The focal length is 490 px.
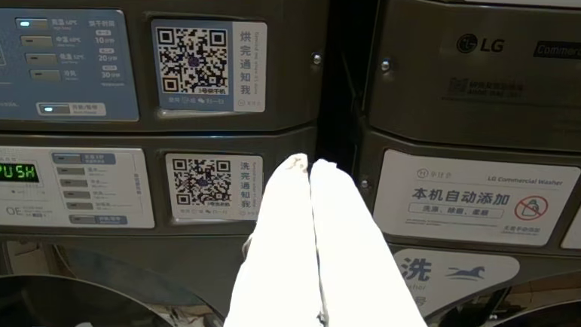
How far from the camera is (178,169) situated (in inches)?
19.99

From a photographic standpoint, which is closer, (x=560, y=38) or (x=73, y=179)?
(x=560, y=38)

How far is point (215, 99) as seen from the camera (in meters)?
0.467

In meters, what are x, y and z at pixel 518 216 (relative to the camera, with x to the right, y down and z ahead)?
(0.239, 0.057, 0.532)

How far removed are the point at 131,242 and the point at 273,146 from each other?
0.668 feet

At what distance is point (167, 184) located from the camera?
1.697 ft

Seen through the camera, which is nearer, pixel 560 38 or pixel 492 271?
pixel 560 38

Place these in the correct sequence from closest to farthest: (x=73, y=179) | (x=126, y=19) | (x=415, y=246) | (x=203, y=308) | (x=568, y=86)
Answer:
(x=126, y=19), (x=568, y=86), (x=73, y=179), (x=415, y=246), (x=203, y=308)

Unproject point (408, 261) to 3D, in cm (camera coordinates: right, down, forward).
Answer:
(13.7, 11.5, 57.7)

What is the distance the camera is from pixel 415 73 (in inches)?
17.98

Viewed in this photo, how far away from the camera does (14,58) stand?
16.87 inches

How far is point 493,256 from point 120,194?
0.419 meters

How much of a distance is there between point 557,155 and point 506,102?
0.085m

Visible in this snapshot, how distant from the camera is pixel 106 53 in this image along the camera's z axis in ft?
1.413

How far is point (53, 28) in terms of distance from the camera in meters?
0.417

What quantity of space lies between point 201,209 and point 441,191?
0.254m

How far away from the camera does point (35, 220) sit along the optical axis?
0.528 m

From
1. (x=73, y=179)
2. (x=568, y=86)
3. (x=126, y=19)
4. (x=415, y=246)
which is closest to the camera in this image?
(x=126, y=19)

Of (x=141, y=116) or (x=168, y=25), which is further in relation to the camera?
(x=141, y=116)

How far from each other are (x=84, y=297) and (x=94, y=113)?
0.291 metres

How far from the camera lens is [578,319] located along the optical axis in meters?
0.651

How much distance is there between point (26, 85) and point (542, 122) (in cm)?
47.1

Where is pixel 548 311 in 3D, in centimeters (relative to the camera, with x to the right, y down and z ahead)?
(33.2, 19.1, 63.9)
